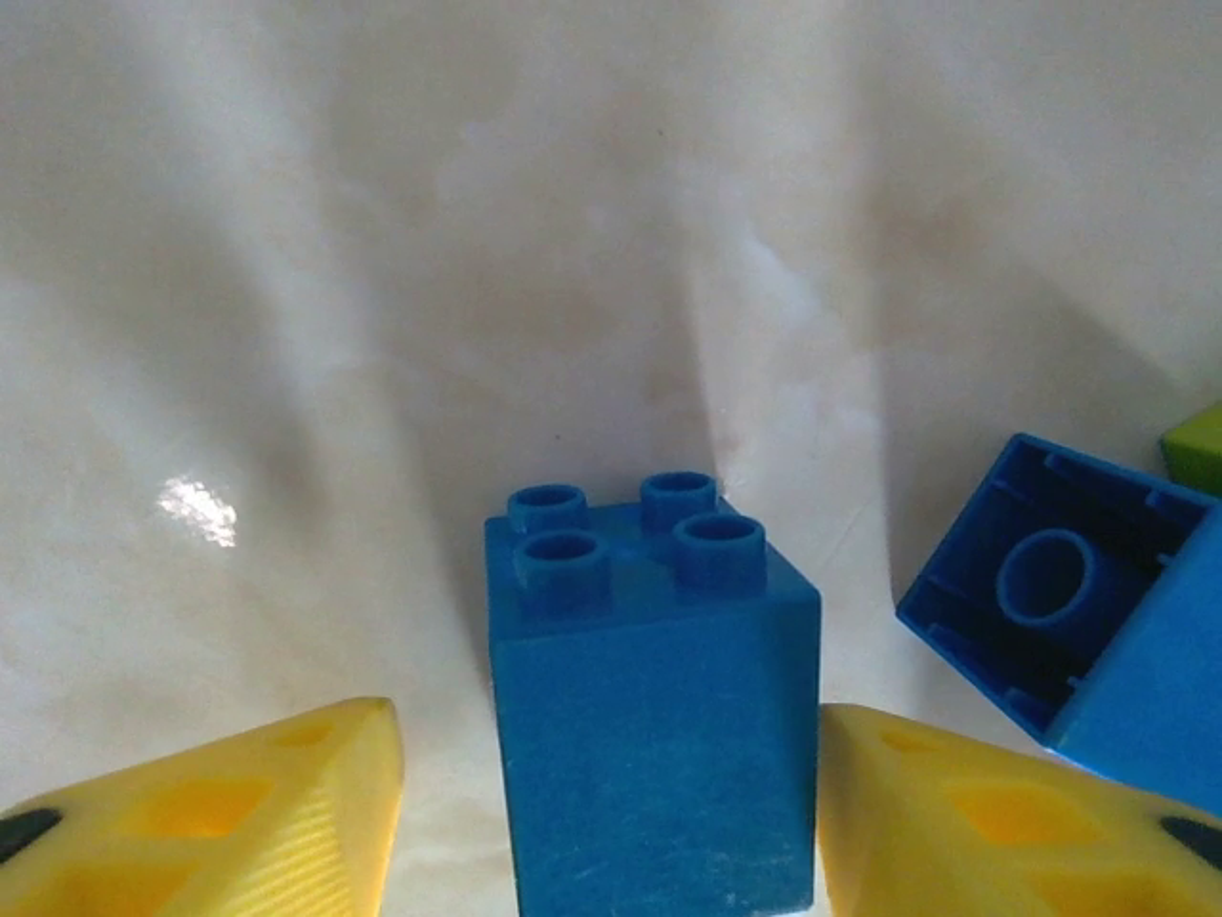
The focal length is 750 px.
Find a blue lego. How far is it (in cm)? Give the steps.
Position in the image: (655, 631)
Endpoints: (498, 703), (816, 689)
Size in the image = sqrt((816 - 498)^2 + (703 - 689)^2) = 318 px
Actual size ≈ 3.2 cm
Depth = focal length * actual size / size in the image = 750 * 3.2 / 318 = 7.5 cm
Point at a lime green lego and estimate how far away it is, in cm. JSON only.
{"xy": [1194, 444], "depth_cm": 10.4}
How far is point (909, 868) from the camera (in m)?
0.065
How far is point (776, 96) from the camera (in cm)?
8.8
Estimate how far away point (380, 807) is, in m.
0.085
